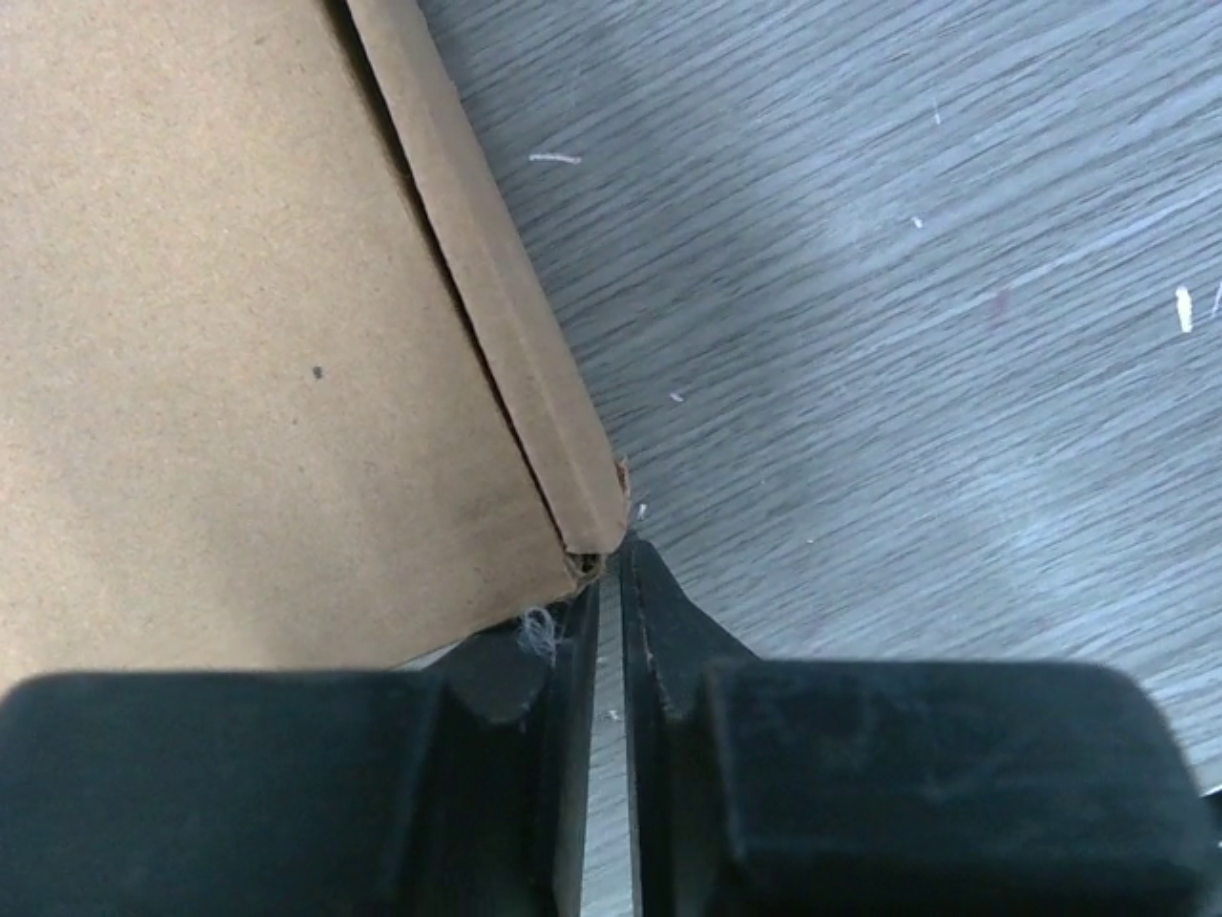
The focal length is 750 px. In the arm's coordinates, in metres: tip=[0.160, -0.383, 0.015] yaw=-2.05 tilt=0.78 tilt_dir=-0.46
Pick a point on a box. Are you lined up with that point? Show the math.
Box: at (302, 438)
Spot straight below the gripper: (601, 544)
Offset right in the picture ≈ -0.044 m
Offset up in the picture ≈ 0.023 m
Picture right, in the arm's axes = (cos(yaw), sin(yaw)) = (cos(-2.05), sin(-2.05)) = (-0.461, -0.887)
Picture up, in the arm's axes = (-sin(yaw), cos(yaw)) = (0.887, -0.461)
Move = offset right * picture right + offset up * picture up = -0.044 * (-0.461, -0.887) + 0.023 * (0.887, -0.461) = (0.041, 0.028) m
Goal = tip + move = (0.160, -0.383) + (0.041, 0.028) = (0.201, -0.355) m
Length of the move = sqrt(0.041^2 + 0.028^2) = 0.050 m
Lined up (within 0.02 m)? 0.050 >= 0.02, so no
